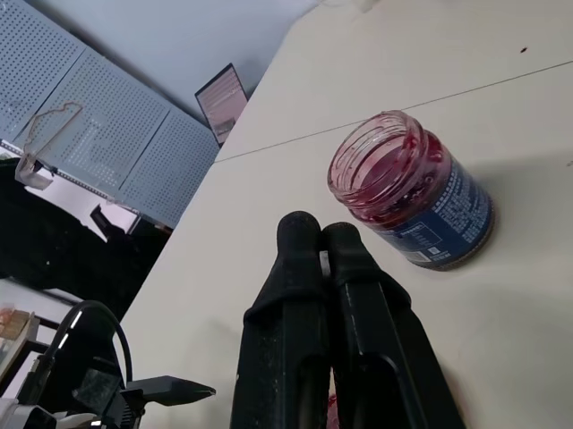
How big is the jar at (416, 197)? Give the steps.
True size: about 9.2 cm
Opposite edges: (351, 132), (473, 254)
Apparent size = sqrt((473 - 351)^2 + (254 - 132)^2) = 173 px
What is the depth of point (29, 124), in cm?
123.2
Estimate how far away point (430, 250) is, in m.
0.18
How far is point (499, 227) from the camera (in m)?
0.19
